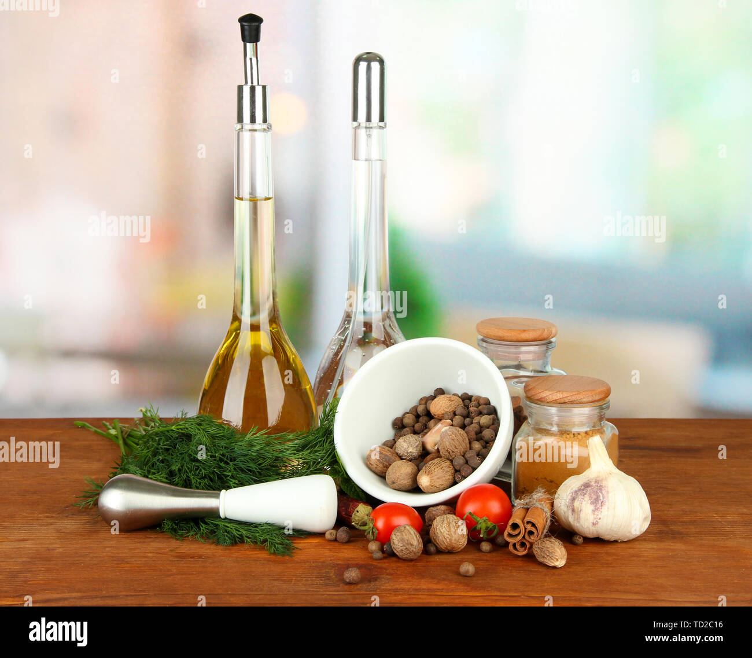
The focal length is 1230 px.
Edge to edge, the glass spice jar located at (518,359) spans 50 mm.
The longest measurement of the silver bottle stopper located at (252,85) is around 64 mm.
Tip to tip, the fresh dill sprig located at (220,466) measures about 163 mm.
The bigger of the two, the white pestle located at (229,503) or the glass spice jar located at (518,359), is the white pestle.
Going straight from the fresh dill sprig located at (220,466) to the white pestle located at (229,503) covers 42 mm.
